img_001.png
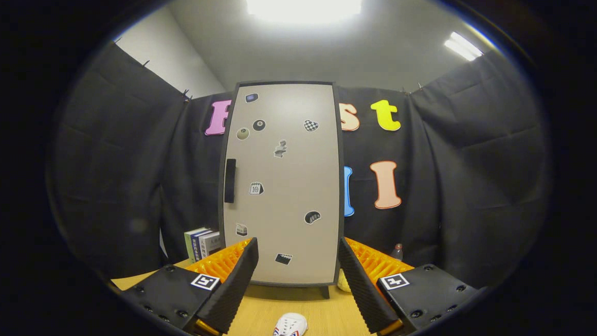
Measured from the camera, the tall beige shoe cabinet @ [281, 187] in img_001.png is 47.3 centimetres away.
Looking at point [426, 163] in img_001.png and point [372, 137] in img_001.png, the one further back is point [372, 137] in img_001.png.
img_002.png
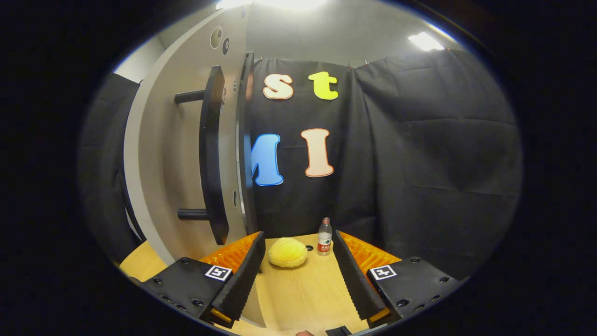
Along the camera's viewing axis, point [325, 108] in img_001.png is 51.5 centimetres out.
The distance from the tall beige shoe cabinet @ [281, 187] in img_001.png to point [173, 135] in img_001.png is 107.3 centimetres.
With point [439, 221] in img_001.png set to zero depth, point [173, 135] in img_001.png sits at 29.8 centimetres.
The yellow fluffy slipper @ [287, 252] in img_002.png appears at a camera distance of 53.3 centimetres.
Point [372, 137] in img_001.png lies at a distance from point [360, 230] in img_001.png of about 69.2 centimetres.
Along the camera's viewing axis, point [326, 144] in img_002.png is 81.0 centimetres out.
